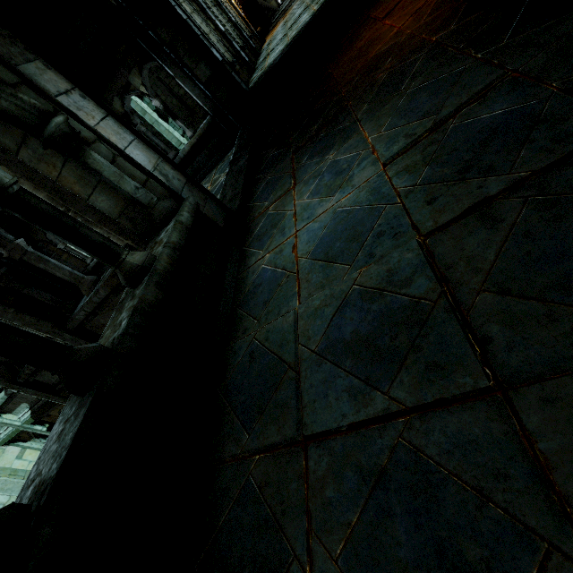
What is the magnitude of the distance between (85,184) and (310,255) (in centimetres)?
256

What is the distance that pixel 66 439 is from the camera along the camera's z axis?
1653 mm

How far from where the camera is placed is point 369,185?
2434 millimetres

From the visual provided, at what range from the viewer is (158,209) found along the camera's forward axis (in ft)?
10.3

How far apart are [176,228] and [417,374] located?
8.31 feet

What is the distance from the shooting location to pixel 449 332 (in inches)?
51.6

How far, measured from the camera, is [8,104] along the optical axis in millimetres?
2373

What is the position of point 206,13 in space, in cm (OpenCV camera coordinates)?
(-256, -870, 914)

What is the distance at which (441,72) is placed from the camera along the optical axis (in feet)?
8.22

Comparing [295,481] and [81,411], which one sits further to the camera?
[81,411]

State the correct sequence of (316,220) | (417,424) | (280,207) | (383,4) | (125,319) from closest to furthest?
1. (417,424)
2. (125,319)
3. (316,220)
4. (280,207)
5. (383,4)

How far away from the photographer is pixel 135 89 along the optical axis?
299 inches

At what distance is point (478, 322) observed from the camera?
1.31m

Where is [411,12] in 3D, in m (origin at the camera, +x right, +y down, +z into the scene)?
(1.70, -3.73, 3.90)

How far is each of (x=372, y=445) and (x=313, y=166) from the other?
122 inches

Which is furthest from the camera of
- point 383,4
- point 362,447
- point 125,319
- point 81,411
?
point 383,4

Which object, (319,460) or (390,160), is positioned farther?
(390,160)

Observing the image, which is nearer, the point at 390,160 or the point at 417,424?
the point at 417,424

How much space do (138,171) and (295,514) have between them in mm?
3310

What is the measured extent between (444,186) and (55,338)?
667 cm

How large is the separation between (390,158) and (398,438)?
2.09m

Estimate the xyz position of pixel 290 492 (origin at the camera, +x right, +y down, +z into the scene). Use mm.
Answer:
(21, 1066, 1479)

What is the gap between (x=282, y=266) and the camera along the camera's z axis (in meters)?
2.74
